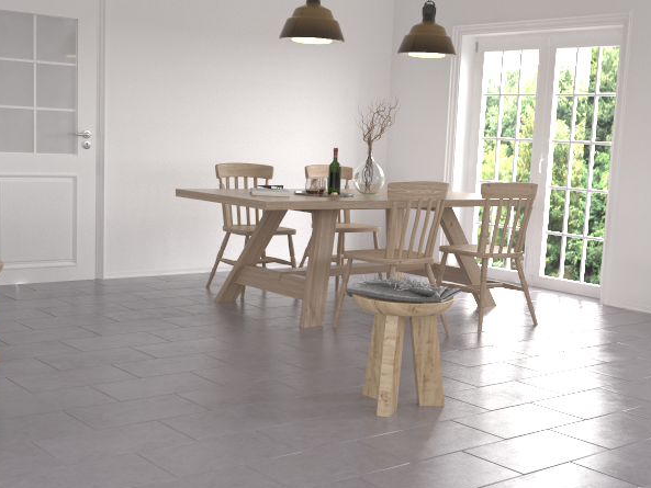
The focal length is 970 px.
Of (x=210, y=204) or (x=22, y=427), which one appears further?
(x=210, y=204)

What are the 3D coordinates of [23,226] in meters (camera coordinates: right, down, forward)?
(-2.09, -0.12, 6.84)

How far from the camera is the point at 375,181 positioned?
6447 millimetres

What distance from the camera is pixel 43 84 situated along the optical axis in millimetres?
6847

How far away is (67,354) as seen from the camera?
4.82 m

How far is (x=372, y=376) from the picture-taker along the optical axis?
13.9ft

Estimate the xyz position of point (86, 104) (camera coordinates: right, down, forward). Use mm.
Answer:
(-1702, -990, 7035)

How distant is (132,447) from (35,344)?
1.76m

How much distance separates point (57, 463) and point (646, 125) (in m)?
4.92

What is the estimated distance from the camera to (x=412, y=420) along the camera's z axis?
392 centimetres

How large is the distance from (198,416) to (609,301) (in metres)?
4.07

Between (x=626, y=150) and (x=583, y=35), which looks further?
(x=583, y=35)

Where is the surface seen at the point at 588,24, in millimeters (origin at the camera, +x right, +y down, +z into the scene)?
(1925, -1602, 7115)

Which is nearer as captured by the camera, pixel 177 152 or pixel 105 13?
pixel 105 13

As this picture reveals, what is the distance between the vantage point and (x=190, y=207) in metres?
7.65

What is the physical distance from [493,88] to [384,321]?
14.5ft

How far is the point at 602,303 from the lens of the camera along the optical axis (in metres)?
7.09

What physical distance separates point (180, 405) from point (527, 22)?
477cm

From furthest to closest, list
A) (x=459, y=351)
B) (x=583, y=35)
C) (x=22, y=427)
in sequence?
(x=583, y=35), (x=459, y=351), (x=22, y=427)

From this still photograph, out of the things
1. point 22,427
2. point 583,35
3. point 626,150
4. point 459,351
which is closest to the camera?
point 22,427

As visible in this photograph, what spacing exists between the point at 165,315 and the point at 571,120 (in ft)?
11.6

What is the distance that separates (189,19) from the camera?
24.5 feet

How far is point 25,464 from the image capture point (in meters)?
3.25
